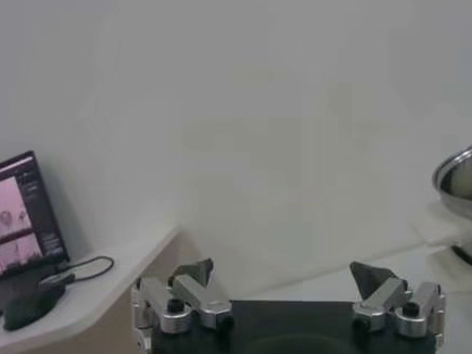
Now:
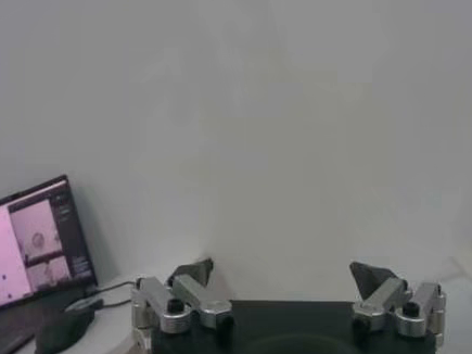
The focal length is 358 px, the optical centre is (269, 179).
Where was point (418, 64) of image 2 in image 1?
[385, 37]
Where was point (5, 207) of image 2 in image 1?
out of view
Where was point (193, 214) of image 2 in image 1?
[165, 189]
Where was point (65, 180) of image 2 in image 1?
[32, 156]
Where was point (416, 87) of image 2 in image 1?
[383, 60]
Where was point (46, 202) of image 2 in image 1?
[12, 179]
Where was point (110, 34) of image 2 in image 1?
[72, 3]
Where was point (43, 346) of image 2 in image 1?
[12, 319]
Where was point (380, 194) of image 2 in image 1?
[348, 167]
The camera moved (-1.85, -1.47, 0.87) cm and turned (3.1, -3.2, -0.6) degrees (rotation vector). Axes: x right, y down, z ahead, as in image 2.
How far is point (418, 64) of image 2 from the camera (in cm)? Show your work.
Match in image 1: (385, 37)
Lens distortion: small
With the camera's turn undone = (385, 37) rotated by (-3.1, 3.2, 0.6) degrees = (406, 58)
Parallax in x = 406 - 418 = -12 px
Pixels from centre = 406 - 269 = 137 px
Depth = (focal length × move right - pixels from centre × move ahead) / parallax = (358 × (-1.85) - 137 × 0.87) / (-12) = (-662.3 - 119.19) / (-12) = -781.49 / (-12) = 65.1 cm
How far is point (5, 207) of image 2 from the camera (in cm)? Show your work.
Match in image 1: out of view, so can't triangulate
Estimated depth ≈ 81.9 cm
